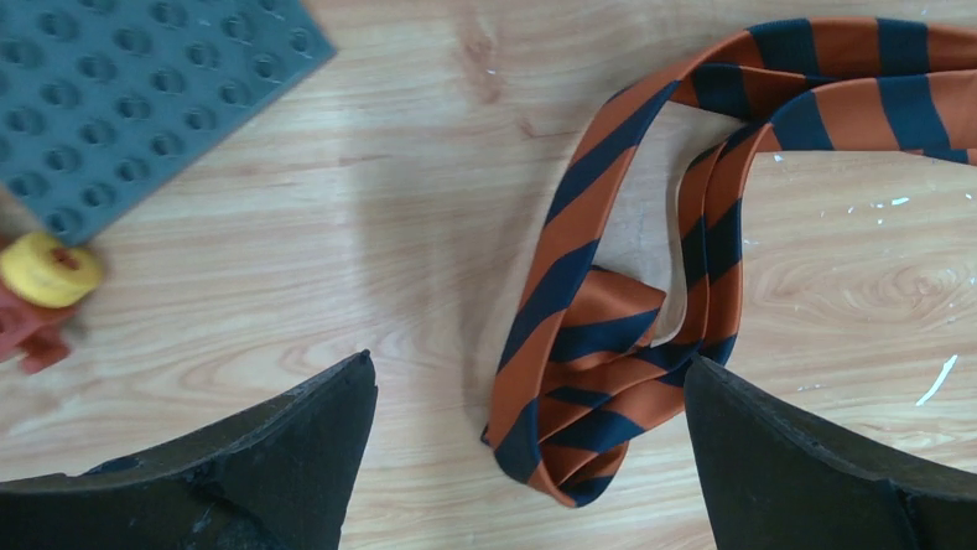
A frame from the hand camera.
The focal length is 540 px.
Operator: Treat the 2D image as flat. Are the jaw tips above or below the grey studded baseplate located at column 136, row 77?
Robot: below
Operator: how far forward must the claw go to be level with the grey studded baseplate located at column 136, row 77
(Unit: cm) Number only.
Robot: 10.2
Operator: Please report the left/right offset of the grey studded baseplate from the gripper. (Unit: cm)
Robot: left 14.2
